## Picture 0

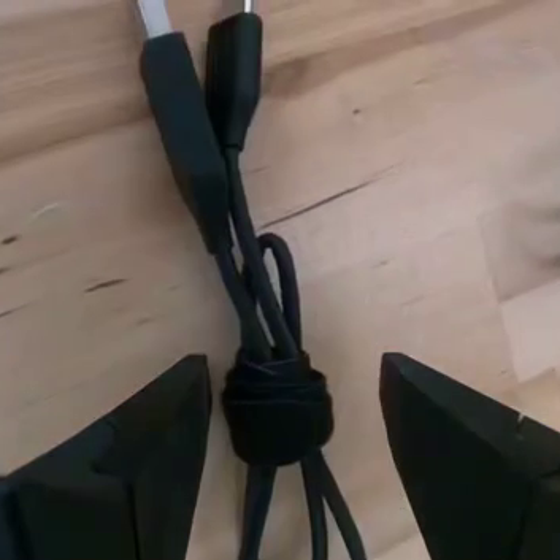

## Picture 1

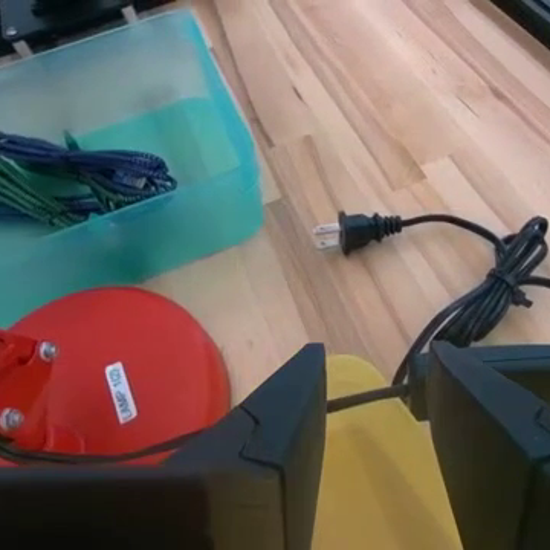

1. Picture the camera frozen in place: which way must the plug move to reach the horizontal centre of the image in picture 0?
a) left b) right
b
